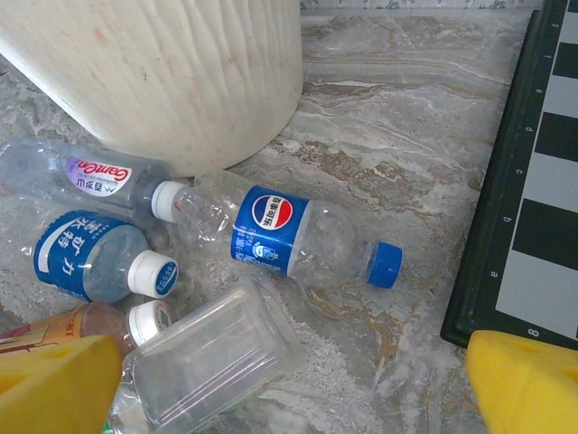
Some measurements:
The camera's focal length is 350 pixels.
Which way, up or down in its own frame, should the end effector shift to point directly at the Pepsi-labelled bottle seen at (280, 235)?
The gripper should go down.
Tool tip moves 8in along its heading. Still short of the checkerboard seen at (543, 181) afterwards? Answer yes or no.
No.
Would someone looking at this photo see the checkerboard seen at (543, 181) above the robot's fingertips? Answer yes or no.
Yes.
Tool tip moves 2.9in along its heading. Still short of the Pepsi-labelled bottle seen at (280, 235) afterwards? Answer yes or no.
Yes.
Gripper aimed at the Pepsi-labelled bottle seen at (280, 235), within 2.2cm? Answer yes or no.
No.
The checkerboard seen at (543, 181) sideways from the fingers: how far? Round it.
It comes to 17cm right.
